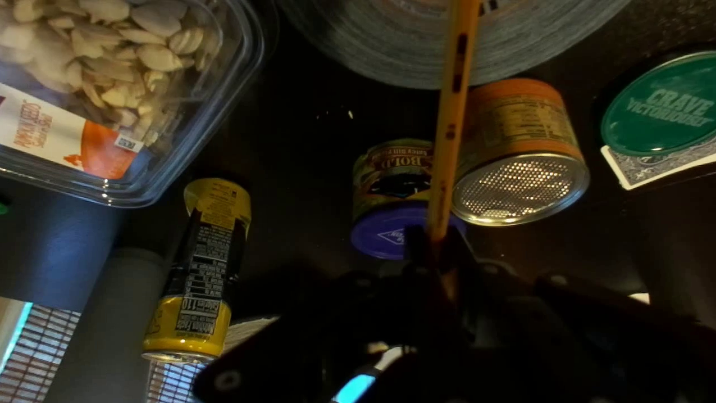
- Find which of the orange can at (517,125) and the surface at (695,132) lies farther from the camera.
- The surface at (695,132)
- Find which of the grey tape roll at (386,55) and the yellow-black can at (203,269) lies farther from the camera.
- The yellow-black can
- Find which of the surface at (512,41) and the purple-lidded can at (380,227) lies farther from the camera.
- The purple-lidded can at (380,227)
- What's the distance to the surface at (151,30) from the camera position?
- 17cm
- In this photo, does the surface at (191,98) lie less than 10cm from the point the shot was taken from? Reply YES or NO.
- NO
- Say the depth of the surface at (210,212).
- 33cm
